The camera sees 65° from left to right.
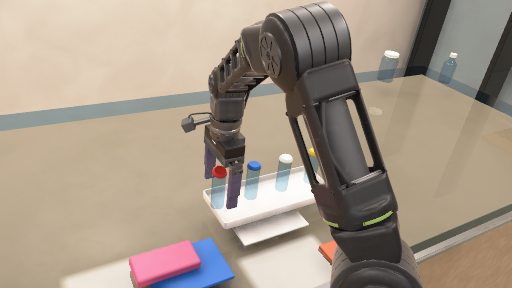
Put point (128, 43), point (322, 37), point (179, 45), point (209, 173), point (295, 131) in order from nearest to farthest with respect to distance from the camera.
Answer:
1. point (322, 37)
2. point (295, 131)
3. point (209, 173)
4. point (128, 43)
5. point (179, 45)

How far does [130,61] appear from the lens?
268.3cm

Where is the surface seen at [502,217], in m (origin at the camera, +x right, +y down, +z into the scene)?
(0.659, 0.197, 1.079)

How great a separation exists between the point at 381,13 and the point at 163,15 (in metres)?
1.990

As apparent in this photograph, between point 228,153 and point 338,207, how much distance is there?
0.401m

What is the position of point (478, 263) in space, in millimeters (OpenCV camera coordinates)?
(742, 398, 1345)

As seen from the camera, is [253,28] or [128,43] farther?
[128,43]

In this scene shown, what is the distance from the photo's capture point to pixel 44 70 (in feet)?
8.033

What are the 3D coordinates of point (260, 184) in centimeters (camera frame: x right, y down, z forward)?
(1.2, 10.8, 107.1)

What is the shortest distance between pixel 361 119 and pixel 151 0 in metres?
2.383

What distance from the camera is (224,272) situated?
2.711 ft

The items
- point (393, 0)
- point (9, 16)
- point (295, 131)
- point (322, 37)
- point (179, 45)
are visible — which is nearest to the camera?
point (322, 37)

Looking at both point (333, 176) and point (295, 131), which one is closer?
point (333, 176)

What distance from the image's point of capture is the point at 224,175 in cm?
89.5

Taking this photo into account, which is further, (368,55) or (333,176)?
(368,55)

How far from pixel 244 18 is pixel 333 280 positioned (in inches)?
105.90

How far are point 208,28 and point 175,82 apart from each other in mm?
452

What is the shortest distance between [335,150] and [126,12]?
2384mm

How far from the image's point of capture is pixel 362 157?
18.85 inches

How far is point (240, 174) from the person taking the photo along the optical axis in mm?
853

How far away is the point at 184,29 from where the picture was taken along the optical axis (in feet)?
9.045

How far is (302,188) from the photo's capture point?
1.076 meters

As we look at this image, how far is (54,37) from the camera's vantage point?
7.826ft
